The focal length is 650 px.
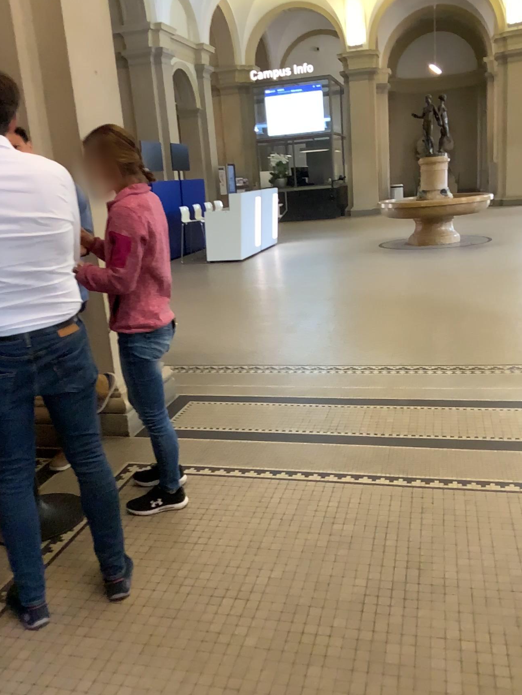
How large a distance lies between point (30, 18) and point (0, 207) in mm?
1912

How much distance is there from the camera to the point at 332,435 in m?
3.60

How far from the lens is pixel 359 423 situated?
12.2 ft

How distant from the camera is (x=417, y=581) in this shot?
2276mm

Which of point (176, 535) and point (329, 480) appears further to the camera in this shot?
point (329, 480)

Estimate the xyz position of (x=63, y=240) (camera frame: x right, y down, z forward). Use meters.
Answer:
(-0.62, -0.33, 2.03)

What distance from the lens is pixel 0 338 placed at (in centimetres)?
202

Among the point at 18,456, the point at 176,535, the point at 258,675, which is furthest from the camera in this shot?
the point at 176,535

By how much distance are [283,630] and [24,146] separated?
1738mm

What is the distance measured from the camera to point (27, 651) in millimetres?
2082

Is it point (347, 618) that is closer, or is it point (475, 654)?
point (475, 654)

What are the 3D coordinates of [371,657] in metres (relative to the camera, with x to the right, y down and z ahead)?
(0.33, 0.93, 1.94)

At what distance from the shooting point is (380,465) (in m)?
3.16

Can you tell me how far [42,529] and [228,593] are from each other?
3.13 feet

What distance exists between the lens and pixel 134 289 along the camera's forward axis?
2548 millimetres

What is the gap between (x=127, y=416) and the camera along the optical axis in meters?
3.63

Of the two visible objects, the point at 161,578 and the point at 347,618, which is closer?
the point at 347,618

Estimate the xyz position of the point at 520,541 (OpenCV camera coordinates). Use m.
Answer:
(0.99, 0.74, 2.45)

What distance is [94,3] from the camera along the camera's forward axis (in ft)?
11.4

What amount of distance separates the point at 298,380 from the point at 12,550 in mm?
2621

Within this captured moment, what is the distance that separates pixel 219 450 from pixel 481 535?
148cm

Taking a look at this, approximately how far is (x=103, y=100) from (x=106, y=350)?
4.67 feet

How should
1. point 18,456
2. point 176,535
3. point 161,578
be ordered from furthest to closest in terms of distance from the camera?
point 176,535 > point 161,578 > point 18,456
